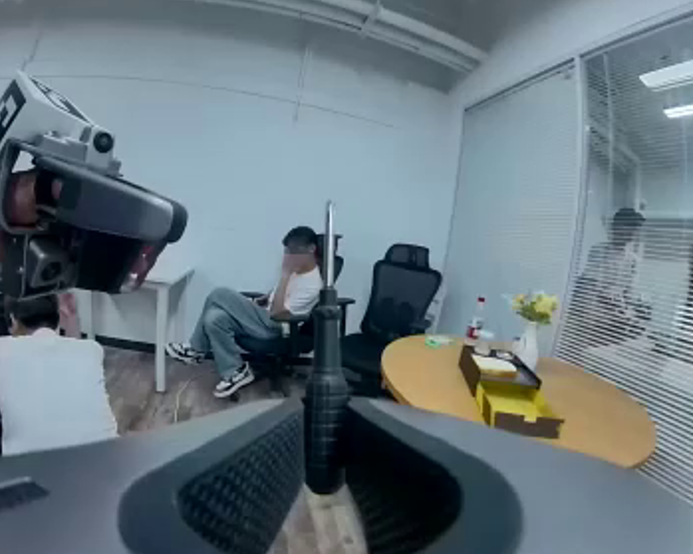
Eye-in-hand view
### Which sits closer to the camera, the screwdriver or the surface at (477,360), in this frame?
the screwdriver

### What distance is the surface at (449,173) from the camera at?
about 8.0 ft

